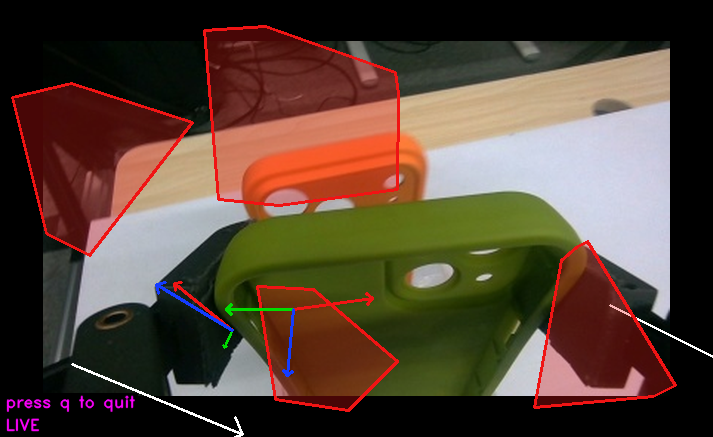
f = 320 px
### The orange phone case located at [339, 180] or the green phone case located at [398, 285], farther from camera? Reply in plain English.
Of the orange phone case located at [339, 180] and the green phone case located at [398, 285], the more remote from the camera is the orange phone case.

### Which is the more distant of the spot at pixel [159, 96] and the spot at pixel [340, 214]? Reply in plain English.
Of the spot at pixel [159, 96] and the spot at pixel [340, 214], the one with the larger depth is the spot at pixel [159, 96].

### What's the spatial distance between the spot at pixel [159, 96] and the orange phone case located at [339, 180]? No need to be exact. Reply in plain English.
The segment joining the spot at pixel [159, 96] and the orange phone case located at [339, 180] has a length of 123 cm.

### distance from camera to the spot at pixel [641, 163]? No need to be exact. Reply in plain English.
The camera is separated from the spot at pixel [641, 163] by 30 cm.

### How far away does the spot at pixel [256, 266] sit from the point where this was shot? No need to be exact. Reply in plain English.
The spot at pixel [256, 266] lies at roughly 6 cm from the camera.

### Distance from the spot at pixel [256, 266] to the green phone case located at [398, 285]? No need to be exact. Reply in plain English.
As the crow flies, the green phone case located at [398, 285] to the spot at pixel [256, 266] is 4 cm.

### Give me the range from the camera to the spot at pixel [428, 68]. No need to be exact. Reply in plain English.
The image puts the spot at pixel [428, 68] at a depth of 135 cm.

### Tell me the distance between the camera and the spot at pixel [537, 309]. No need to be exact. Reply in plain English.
The estimated depth of the spot at pixel [537, 309] from the camera is 8 cm.

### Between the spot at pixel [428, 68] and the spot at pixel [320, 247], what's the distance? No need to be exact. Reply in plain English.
The spot at pixel [428, 68] and the spot at pixel [320, 247] sit about 147 cm from each other.

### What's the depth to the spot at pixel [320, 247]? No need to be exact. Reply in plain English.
The distance between the lens and the spot at pixel [320, 247] is 6 cm.

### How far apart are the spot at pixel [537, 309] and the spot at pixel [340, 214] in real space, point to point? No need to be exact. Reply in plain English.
Measured in 3D, the distance from the spot at pixel [537, 309] to the spot at pixel [340, 214] is 5 cm.

